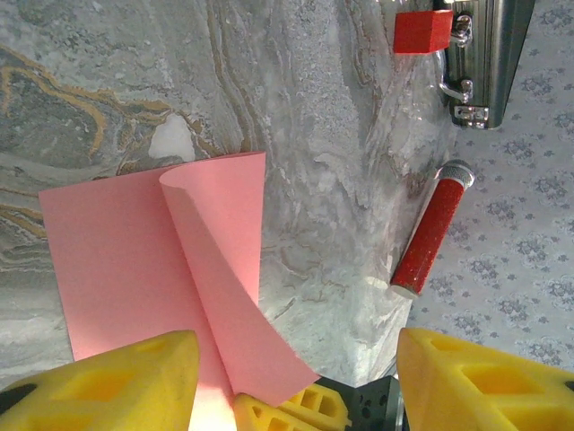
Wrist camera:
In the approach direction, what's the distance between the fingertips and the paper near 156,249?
2.0 in

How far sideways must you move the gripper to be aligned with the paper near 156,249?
2.2 in left

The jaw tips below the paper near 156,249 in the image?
yes

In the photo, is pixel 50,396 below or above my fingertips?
below

